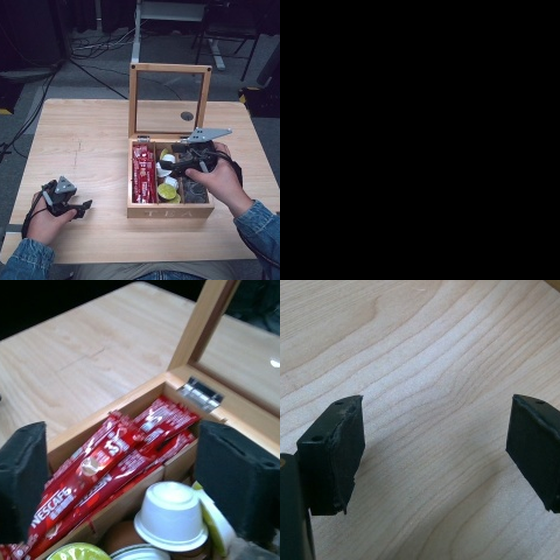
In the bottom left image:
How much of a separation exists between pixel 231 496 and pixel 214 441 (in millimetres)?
18

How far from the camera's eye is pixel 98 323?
0.468 metres

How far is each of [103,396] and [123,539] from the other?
0.208 m

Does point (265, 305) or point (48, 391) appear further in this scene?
point (265, 305)

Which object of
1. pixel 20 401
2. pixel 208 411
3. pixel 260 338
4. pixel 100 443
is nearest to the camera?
pixel 100 443

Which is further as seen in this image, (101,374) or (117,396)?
(101,374)

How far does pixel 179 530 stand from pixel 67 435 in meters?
0.114

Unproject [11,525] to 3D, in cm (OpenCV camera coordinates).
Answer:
(-3.5, 2.9, 6.5)

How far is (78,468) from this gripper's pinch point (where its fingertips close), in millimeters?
101

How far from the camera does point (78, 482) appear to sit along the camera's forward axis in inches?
7.62

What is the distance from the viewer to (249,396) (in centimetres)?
22.9

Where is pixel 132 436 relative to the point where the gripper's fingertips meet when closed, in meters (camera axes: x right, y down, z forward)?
(0.002, 0.007, 0.092)

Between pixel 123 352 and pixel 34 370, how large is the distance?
145mm

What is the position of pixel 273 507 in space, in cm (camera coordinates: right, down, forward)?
(3.7, 2.4, 7.7)

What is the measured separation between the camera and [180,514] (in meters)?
0.177

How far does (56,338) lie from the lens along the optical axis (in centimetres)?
43.7

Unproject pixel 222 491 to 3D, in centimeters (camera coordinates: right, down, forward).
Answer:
(2.7, 2.4, 8.9)

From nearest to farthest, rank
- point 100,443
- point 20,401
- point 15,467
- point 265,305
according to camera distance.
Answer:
point 15,467, point 100,443, point 20,401, point 265,305

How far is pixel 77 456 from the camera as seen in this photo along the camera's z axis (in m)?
0.210

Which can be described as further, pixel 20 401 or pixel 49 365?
pixel 49 365

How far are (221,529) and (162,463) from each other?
5.8cm

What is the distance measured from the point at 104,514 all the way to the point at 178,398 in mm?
133

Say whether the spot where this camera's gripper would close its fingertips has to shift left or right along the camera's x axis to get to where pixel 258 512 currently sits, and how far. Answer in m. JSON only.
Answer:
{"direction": "right", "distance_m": 0.042}

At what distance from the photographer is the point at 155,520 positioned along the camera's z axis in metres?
0.179

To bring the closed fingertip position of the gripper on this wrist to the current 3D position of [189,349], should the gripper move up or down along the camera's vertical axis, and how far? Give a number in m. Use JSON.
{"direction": "up", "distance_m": 0.073}

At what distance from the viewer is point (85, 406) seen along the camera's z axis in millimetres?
335

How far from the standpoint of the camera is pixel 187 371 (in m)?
0.256
